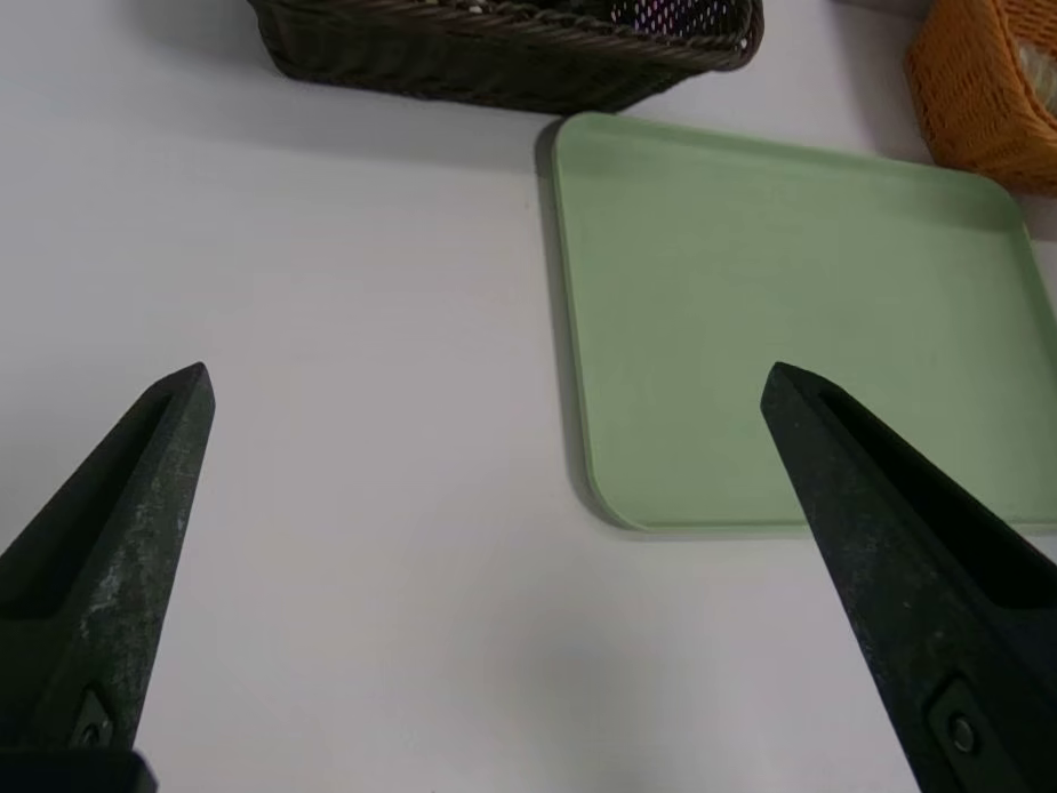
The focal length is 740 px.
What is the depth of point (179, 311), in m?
0.373
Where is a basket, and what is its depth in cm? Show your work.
Location: (541, 55)
Edge pixels: (272, 57), (751, 57)
Size in pixels = 751 - 272 = 479 px
Physical size ≈ 26.1 cm
Distance from the camera = focal length · physical size / size in pixels = 740 · 26.1 / 479 = 40.3 cm
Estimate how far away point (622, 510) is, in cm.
39.6
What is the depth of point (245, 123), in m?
0.416
